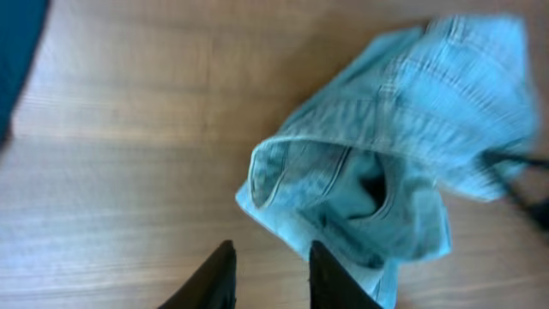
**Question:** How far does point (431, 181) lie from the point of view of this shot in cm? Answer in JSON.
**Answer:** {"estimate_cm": 27.9}

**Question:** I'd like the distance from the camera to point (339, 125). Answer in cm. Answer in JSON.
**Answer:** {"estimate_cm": 24.3}

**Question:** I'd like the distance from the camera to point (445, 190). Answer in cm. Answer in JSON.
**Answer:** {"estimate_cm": 39.0}

